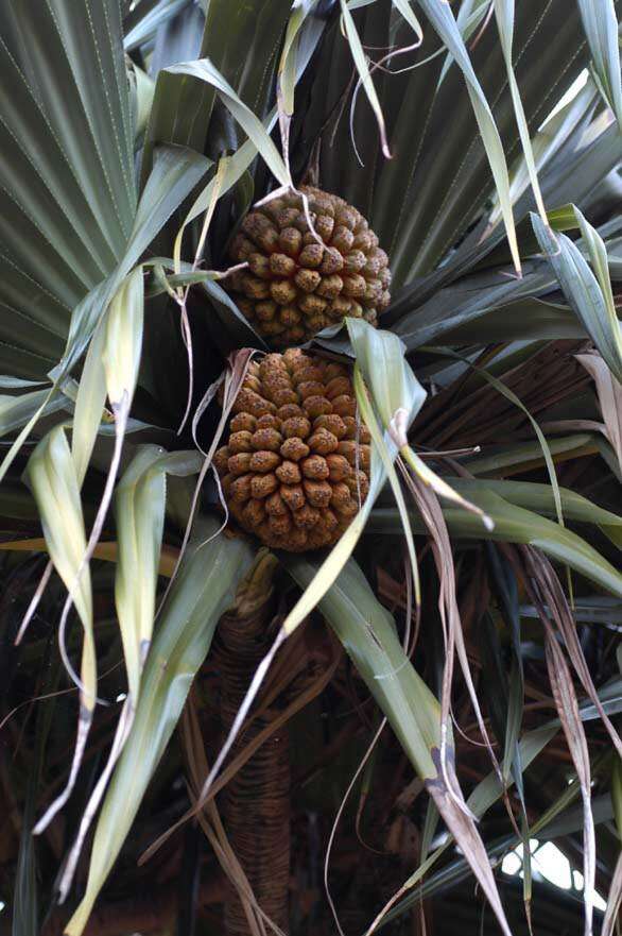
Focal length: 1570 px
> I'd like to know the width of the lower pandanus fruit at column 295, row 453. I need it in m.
0.15
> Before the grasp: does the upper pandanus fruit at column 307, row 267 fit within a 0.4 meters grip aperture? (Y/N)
Y
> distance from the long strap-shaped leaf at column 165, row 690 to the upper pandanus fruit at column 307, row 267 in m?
0.51
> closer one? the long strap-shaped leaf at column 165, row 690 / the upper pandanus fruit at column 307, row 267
long strap-shaped leaf
